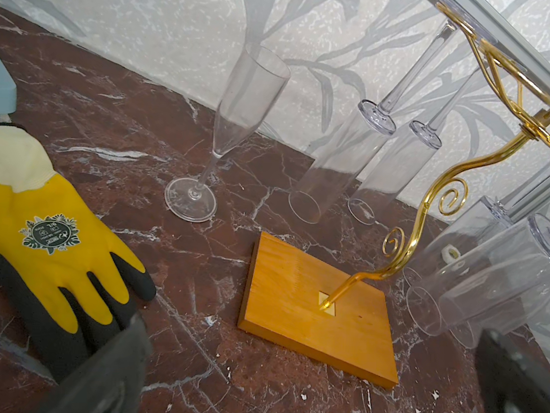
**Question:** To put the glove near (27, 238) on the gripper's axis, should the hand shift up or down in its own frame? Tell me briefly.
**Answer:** Go down.

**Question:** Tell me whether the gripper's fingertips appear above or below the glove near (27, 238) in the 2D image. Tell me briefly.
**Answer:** In the 2D image, the gripper's fingertips are below the glove near (27, 238).

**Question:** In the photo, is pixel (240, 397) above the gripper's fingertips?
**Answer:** No.

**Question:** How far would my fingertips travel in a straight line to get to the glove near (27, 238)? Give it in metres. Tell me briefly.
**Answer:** It measures 0.289 metres.

